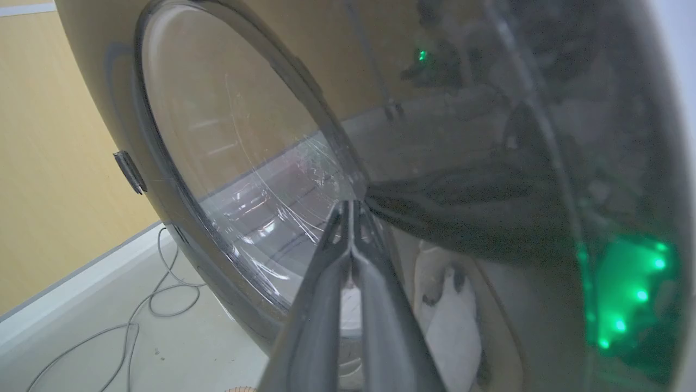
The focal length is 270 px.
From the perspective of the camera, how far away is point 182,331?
68.0 cm

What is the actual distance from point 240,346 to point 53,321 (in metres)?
0.65

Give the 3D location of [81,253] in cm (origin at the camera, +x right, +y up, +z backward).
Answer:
(-84.9, -18.9, -82.1)

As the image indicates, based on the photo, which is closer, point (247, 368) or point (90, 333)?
point (247, 368)

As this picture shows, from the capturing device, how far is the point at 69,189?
75.9 cm

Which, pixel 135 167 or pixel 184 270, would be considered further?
pixel 184 270

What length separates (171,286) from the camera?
32.17 inches

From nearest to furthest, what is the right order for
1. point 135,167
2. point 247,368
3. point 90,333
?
point 135,167 → point 247,368 → point 90,333

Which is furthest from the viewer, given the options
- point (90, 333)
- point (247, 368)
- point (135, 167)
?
point (90, 333)

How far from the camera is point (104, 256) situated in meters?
0.89

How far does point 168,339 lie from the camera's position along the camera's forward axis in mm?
665

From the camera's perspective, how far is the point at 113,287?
2.783 ft

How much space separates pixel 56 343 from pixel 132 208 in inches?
17.06

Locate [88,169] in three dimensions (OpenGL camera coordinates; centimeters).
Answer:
(-78.4, 7.9, -78.5)

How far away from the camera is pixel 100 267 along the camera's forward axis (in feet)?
2.89

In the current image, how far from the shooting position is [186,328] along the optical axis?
68.6cm

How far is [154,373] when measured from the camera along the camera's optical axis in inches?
23.51

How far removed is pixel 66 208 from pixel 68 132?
22.8cm

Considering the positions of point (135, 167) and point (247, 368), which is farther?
point (247, 368)

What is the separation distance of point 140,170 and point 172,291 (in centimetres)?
62.3

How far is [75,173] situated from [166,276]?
407 millimetres

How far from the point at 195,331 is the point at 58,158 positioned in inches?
24.76

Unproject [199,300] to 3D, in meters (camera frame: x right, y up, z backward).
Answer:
(-0.418, -0.303, -0.755)
